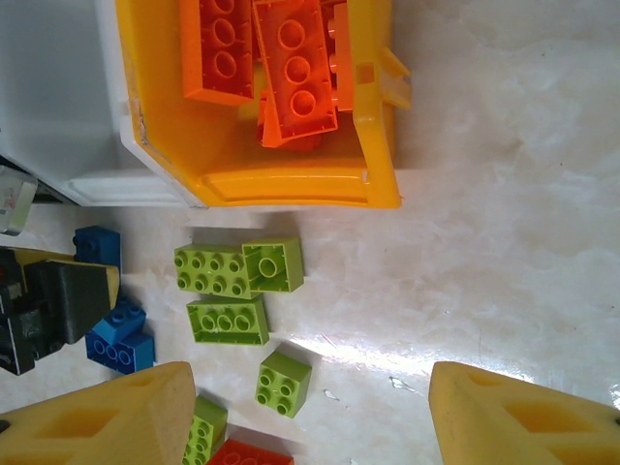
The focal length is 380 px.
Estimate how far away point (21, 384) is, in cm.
45.8
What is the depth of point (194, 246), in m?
0.281
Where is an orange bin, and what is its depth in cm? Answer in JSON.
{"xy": [203, 140], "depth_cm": 21.1}
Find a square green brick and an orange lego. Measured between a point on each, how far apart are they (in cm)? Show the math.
Square green brick: pixel (283, 377), depth ≈ 25.7 cm
Orange lego: pixel (216, 26), depth ≈ 18.8 cm
Offset across the image ≈ 20.2 cm
Depth offset = 25.7 − 18.8 = 6.9 cm
Total distance = √(offset across the image² + depth offset²) = √(20.2² + 6.9²) = 21.3 cm
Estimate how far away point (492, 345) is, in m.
0.213
